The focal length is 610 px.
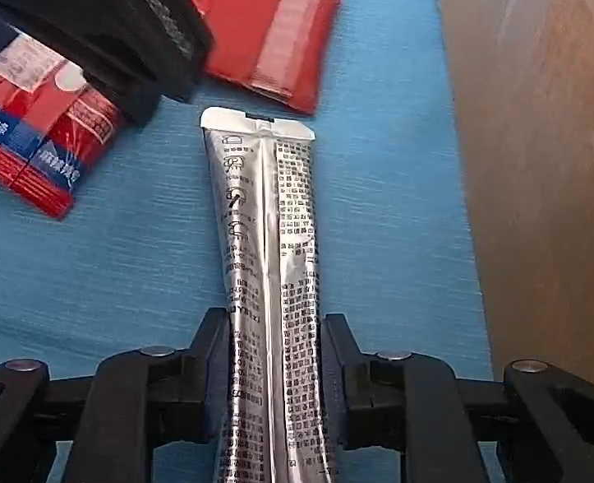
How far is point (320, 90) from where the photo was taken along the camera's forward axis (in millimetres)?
231

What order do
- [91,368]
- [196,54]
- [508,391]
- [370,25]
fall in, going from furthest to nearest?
[370,25] > [91,368] > [196,54] > [508,391]

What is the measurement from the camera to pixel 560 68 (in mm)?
131

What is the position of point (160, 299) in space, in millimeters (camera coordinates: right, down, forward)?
(-41, 18, 180)

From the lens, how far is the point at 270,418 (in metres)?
0.126

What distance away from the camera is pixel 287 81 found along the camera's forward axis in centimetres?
22.7

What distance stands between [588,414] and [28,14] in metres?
0.140

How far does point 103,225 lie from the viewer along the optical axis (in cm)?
19.3

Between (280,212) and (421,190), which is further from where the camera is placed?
(421,190)

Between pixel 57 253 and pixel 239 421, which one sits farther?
pixel 57 253

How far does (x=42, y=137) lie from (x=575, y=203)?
164 millimetres

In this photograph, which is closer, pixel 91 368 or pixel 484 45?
pixel 91 368

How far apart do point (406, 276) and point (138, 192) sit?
3.65 inches

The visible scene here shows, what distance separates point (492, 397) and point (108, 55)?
115mm

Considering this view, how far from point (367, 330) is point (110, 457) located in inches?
4.73

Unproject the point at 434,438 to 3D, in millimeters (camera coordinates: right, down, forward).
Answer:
(17, 25, 73)

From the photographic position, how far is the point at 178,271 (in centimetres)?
18.6

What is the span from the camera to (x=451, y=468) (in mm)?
67

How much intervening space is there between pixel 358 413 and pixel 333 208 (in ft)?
0.388

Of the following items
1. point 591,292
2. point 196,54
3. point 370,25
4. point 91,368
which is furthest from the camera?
point 370,25

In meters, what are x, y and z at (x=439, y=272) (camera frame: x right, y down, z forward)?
(0.046, 0.010, 0.193)

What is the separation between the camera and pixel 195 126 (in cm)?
22.0

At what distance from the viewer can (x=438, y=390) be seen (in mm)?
86
